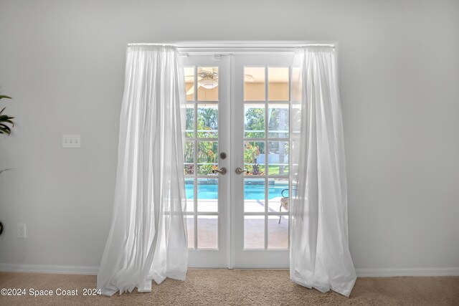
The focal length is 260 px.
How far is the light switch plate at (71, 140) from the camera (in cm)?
244.5
